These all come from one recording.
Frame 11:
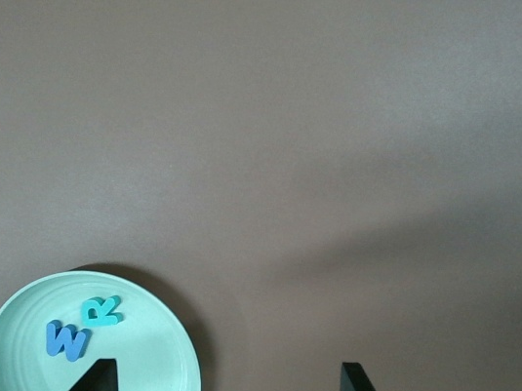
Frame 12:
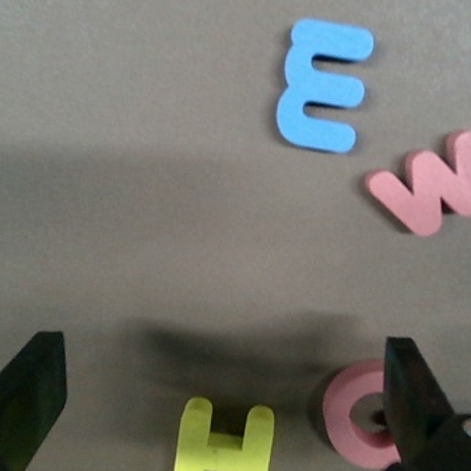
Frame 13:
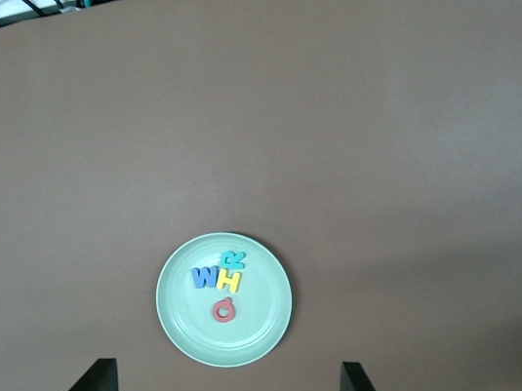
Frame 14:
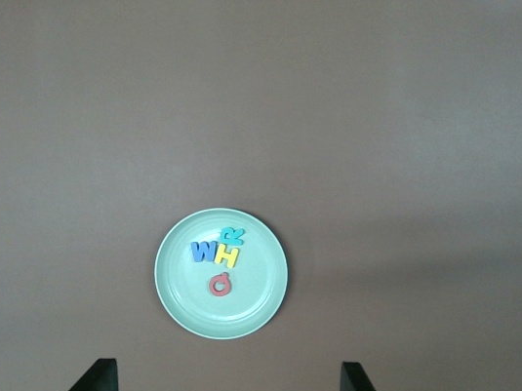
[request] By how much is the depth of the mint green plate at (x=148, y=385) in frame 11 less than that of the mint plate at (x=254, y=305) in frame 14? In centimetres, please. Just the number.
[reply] 23.4
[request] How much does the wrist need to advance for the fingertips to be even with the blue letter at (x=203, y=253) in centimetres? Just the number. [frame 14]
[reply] 42.1
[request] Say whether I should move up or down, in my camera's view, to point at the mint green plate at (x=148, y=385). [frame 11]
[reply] down
